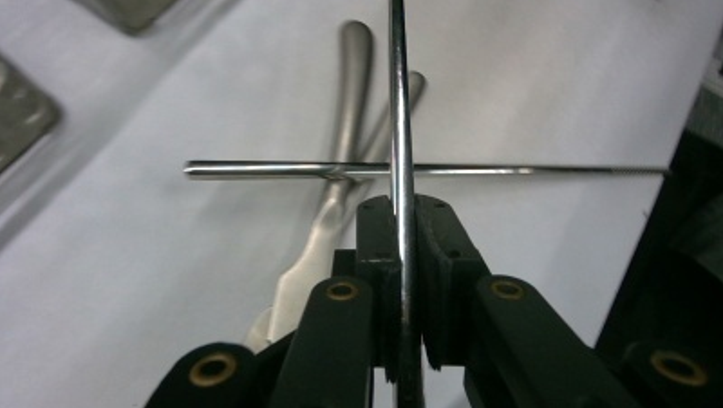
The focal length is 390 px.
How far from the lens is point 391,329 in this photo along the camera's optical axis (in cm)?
8.0

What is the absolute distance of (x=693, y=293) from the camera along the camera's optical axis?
0.821 feet

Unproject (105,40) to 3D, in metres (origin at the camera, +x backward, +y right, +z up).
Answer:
(-0.196, -0.127, 0.082)

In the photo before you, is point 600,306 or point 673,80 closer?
point 600,306

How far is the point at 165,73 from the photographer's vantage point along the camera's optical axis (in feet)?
0.636

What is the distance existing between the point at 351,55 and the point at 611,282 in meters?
0.171

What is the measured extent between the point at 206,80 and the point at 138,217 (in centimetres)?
7.4

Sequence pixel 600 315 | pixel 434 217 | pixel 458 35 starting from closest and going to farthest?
pixel 434 217 < pixel 600 315 < pixel 458 35

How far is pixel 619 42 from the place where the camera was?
0.228 meters

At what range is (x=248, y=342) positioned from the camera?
16.2cm

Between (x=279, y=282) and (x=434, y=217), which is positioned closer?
(x=434, y=217)

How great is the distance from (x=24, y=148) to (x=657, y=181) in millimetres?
306

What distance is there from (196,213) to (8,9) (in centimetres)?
14.3

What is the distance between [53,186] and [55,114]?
0.109 feet

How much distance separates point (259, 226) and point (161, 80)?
89mm

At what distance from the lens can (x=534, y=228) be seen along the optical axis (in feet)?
0.622

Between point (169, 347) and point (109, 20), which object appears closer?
point (169, 347)

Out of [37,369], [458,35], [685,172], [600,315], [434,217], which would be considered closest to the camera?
[434,217]

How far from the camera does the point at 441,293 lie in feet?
0.250

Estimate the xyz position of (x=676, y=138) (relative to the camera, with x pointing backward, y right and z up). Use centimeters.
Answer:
(-21.3, 17.6, 3.7)

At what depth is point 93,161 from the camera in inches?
7.01

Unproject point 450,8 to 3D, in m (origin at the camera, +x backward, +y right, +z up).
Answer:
(-0.222, 0.051, 0.113)

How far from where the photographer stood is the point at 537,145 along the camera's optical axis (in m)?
0.203
